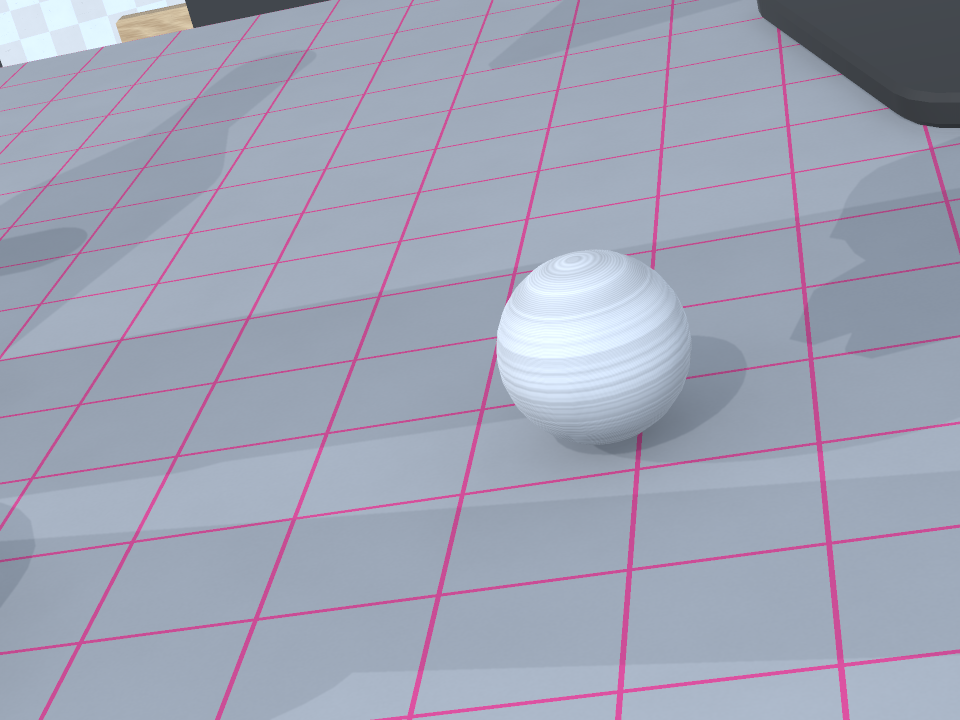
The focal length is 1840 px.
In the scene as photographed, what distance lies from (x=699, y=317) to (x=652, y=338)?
67mm

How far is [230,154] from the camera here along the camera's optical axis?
621 mm

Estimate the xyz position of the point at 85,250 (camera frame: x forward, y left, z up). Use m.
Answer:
(0.567, 0.121, 0.034)

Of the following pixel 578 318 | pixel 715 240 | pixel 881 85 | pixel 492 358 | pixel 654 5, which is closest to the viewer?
pixel 578 318

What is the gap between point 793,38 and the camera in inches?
22.98

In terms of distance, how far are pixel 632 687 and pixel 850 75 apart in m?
0.28

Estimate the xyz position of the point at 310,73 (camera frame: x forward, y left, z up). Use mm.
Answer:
(688, 63, 107)

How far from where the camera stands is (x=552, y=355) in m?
0.36

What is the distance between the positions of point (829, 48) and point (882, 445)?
0.735ft

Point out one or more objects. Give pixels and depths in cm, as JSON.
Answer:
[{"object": "ball", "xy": [593, 347], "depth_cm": 35.7}]

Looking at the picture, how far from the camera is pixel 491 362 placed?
16.89 inches

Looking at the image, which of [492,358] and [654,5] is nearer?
[492,358]

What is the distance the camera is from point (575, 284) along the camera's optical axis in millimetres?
362

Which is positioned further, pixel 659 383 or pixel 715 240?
pixel 715 240

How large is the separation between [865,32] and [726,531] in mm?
254

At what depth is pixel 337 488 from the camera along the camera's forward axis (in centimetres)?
39.1

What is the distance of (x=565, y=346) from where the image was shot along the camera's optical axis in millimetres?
358

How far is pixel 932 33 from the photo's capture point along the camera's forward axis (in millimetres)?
533
